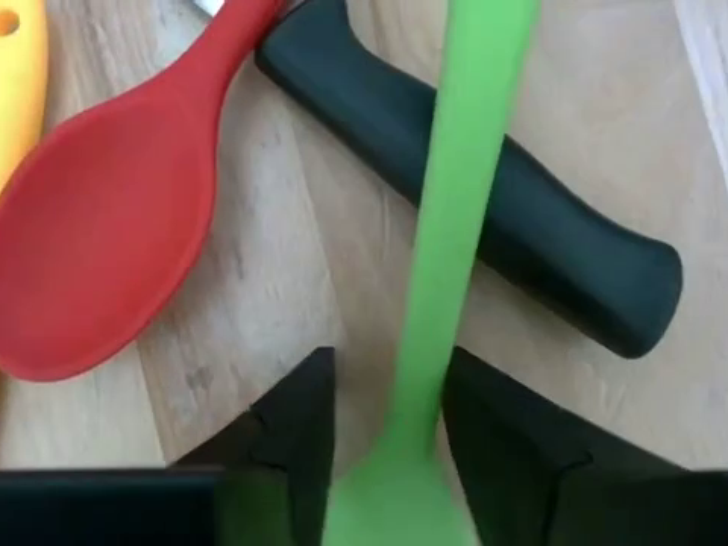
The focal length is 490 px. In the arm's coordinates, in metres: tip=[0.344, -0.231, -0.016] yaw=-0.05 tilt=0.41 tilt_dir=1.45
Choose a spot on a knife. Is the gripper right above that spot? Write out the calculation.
Knife: pixel (596, 270)
Where the gripper would land: (384, 363)
Error right in the picture ≈ 0.034 m
Error up in the picture ≈ 0.019 m
Picture right, in the arm's axes = (cos(yaw), sin(yaw)) = (cos(-0.05), sin(-0.05)) = (0.999, -0.050)
Picture up, in the arm's axes = (-sin(yaw), cos(yaw)) = (0.050, 0.999)
Move = error right × picture right + error up × picture up = 0.034 × (0.999, -0.050) + 0.019 × (0.050, 0.999) = (0.035, 0.017) m
New position = tip + move = (0.344, -0.231) + (0.035, 0.017) = (0.379, -0.214) m
Distance to move = √(0.035² + 0.017²) = 0.039 m
Lined up (within 0.02 m)? 0.039 ≥ 0.02, so no
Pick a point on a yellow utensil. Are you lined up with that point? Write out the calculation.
Yellow utensil: pixel (6, 73)
Where the gripper would land: (384, 363)
Error right in the picture ≈ -0.078 m
Error up in the picture ≈ 0.060 m
Picture right, in the arm's axes = (cos(yaw), sin(yaw)) = (cos(-0.05), sin(-0.05)) = (0.999, -0.050)
Picture up, in the arm's axes = (-sin(yaw), cos(yaw)) = (0.050, 0.999)
Move = error right × picture right + error up × picture up = -0.078 × (0.999, -0.050) + 0.060 × (0.050, 0.999) = (-0.075, 0.064) m
New position = tip + move = (0.344, -0.231) + (-0.075, 0.064) = (0.269, -0.167) m
Distance to move = √((-0.075)² + 0.064²) = 0.099 m
Lined up (within 0.02 m)? 0.099 ≥ 0.02, so no
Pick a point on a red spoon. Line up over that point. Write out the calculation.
Red spoon: pixel (94, 234)
Where the gripper would land: (384, 363)
Error right in the picture ≈ -0.056 m
Error up in the picture ≈ 0.026 m
Picture right, in the arm's axes = (cos(yaw), sin(yaw)) = (cos(-0.05), sin(-0.05)) = (0.999, -0.050)
Picture up, in the arm's axes = (-sin(yaw), cos(yaw)) = (0.050, 0.999)
Move = error right × picture right + error up × picture up = -0.056 × (0.999, -0.050) + 0.026 × (0.050, 0.999) = (-0.055, 0.029) m
New position = tip + move = (0.344, -0.231) + (-0.055, 0.029) = (0.289, -0.202) m
Distance to move = √((-0.055)² + 0.029²) = 0.062 m
Lined up to begin with (within 0.02 m)? 0.062 ≥ 0.02, so no
